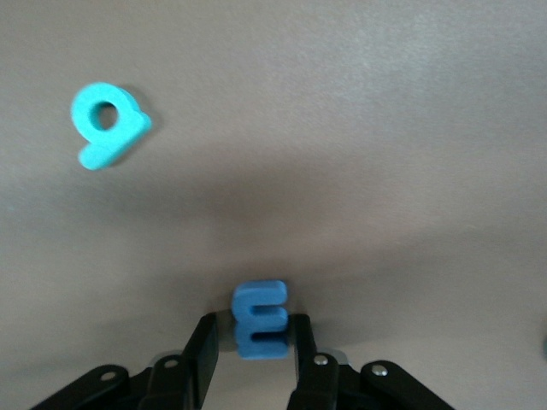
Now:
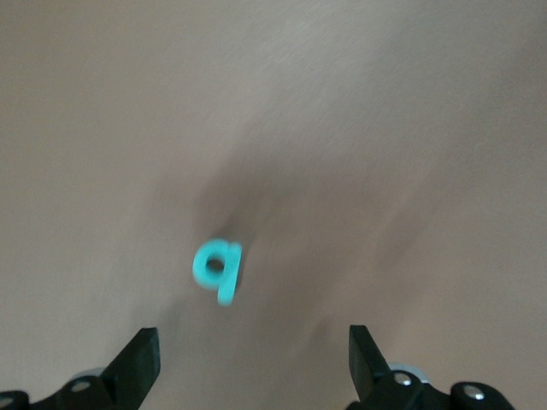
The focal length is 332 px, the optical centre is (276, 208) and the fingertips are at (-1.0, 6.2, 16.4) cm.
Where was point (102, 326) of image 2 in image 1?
out of view
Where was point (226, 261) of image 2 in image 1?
[119, 122]
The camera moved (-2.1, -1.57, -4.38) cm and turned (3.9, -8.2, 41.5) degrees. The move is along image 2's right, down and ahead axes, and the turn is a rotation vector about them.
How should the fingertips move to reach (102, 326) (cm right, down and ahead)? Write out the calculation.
Same point in image 1: out of view, so can't triangulate
Estimated depth ≈ 19.0 cm
Right of the camera = (x − centre x) × depth ÷ focal length = (102 − 276) × 19.0 ÷ 332 = -10.0 cm
Down from the camera = (y − centre y) × depth ÷ focal length = (326 − 208) × 19.0 ÷ 332 = 6.8 cm
From the fingertips = (right, down, depth) − fingertips = (-10.0, 6.8, 19.0) − (-1.0, 6.2, 16.4) = (-9.0, 0.6, 2.6) cm
Between the fingers? no
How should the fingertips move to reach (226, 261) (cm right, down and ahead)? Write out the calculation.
Same point in image 1: (119, 122)
Lens distortion: small
Corrected for the turn = (119, 122) rotated by (-3.9, 8.2, -41.5) degrees = (162, 249)
Shift in x = 162 − 226 = -64 px
Pixels from centre = 162 − 276 = -114 px
Depth = (focal length × move right − pixels from centre × move ahead) ÷ shift = (332 × (-2.1) − (-114) × (-4.38)) ÷ (-64) = (-697.2 − 499.32) ÷ (-64) = -1196.52 ÷ (-64) = 18.7 cm
Right of the camera = (x − centre x) × depth ÷ focal length = (226 − 276) × 18.7 ÷ 332 = -2.8 cm
Down from the camera = (y − centre y) × depth ÷ focal length = (261 − 208) × 18.7 ÷ 332 = 3.0 cm
From the fingertips = (right, down, depth) − fingertips = (-2.8, 3.0, 18.7) − (-1.0, 6.2, 16.4) = (-1.8, -3.2, 2.3) cm
Between the fingers? no
